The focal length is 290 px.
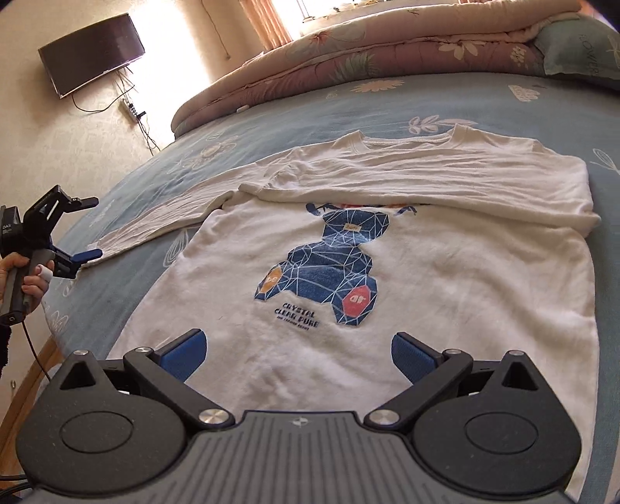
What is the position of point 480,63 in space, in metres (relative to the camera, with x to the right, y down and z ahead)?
(0.506, -0.570, 0.537)

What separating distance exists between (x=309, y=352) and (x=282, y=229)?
0.491 ft

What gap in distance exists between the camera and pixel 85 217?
932 mm

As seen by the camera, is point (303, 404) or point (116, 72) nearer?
point (303, 404)

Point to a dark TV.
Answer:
(93,52)

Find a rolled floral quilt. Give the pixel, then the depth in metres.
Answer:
[368,50], 0.706 metres

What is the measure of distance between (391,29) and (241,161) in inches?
25.73

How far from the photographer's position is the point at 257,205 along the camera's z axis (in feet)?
1.17

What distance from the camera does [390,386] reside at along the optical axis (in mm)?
150

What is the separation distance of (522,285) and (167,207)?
55.0cm

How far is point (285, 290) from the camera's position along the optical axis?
23.1 cm

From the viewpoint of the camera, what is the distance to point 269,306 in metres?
0.23

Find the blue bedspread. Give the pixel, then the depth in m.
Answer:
(310,113), 0.619 m

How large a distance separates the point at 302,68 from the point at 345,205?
85.5cm

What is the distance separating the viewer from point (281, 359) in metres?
0.19

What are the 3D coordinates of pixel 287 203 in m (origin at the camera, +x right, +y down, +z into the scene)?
(-0.015, -0.076, 0.340)

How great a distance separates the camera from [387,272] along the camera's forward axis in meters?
0.21

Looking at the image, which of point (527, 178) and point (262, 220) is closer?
point (527, 178)

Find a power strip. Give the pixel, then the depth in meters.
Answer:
(130,109), 1.496 meters

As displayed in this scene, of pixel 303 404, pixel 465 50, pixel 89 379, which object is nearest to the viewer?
pixel 89 379

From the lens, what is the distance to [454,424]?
4.9cm

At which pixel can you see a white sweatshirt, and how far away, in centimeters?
(426,271), 19.5 centimeters

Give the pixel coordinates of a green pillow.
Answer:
(581, 43)
